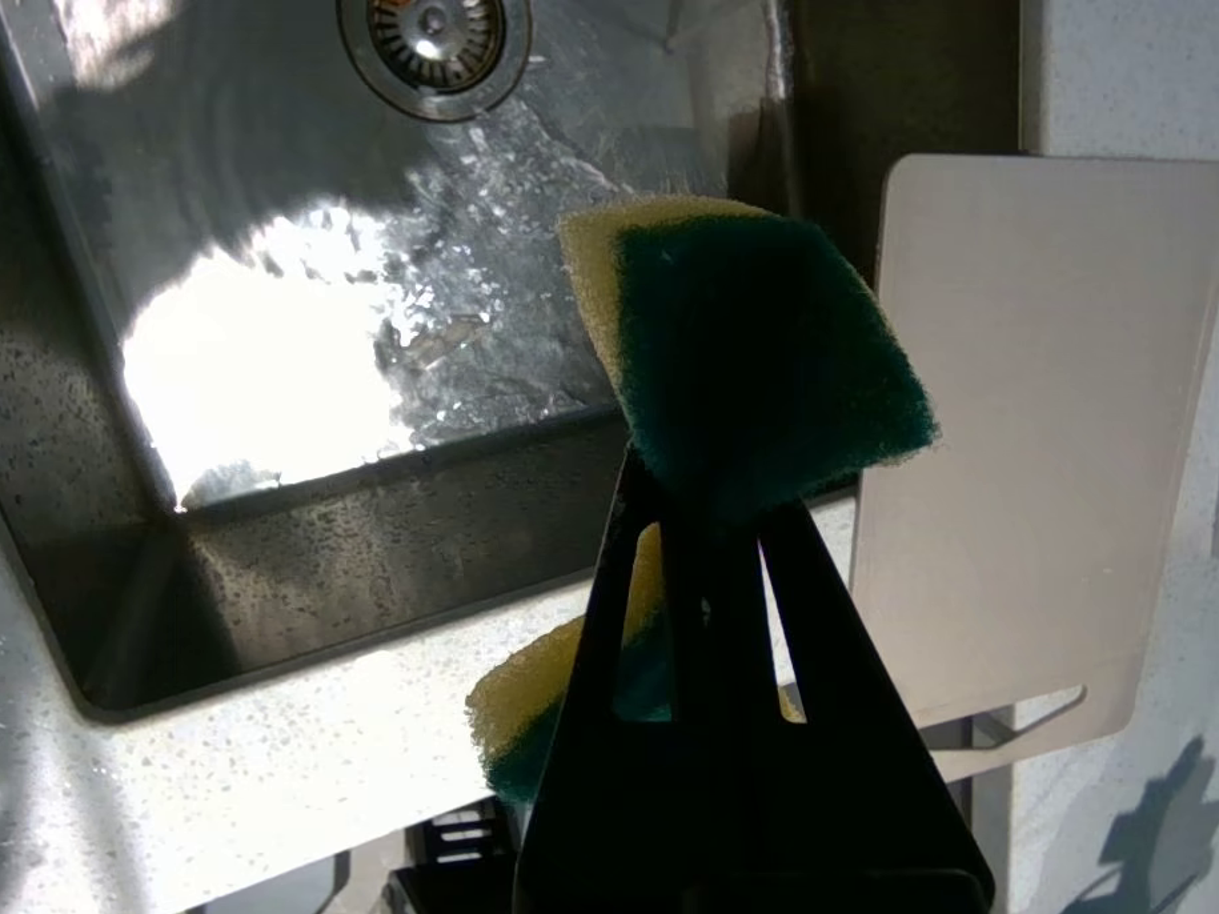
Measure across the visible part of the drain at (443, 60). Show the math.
Actual span ≈ 10.6 cm
Edges: (352, 60), (525, 60)
Span in the image = 525 - 352 = 173 px
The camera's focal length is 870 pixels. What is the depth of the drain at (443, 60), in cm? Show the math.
Distance from the camera = focal length * actual span / span in the image = 870 * 10.6 / 173 = 53.3 cm
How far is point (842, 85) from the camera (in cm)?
55.6
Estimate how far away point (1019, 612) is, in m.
0.526
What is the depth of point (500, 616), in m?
0.408
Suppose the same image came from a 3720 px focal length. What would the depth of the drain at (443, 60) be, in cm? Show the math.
Distance from the camera = focal length * actual span / span in the image = 3720 * 10.6 / 173 = 227.9 cm
